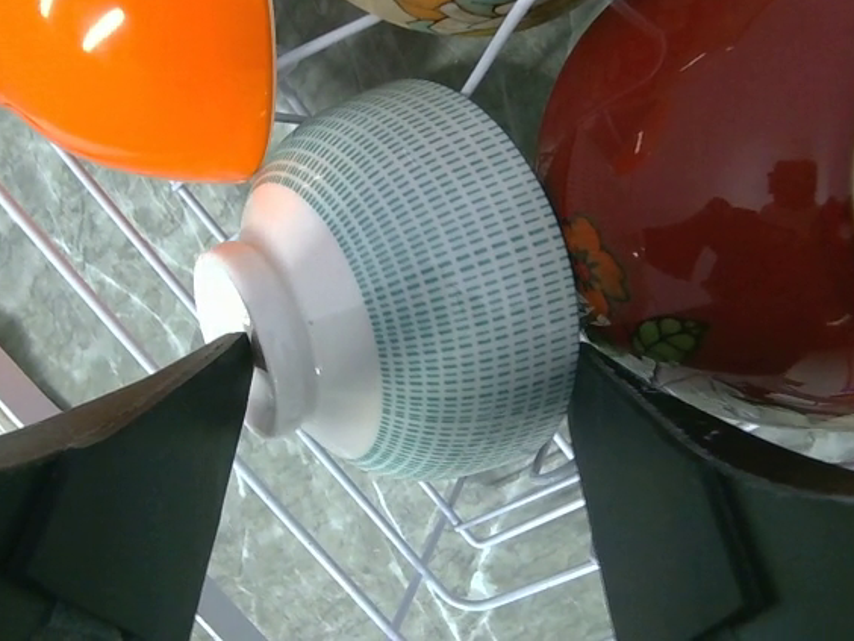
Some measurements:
Q: How far am I from the dark red bowl located at [704, 114], measured at the fingertips?
(a) 341 mm
(b) 85 mm
(c) 43 mm
(d) 171 mm
A: b
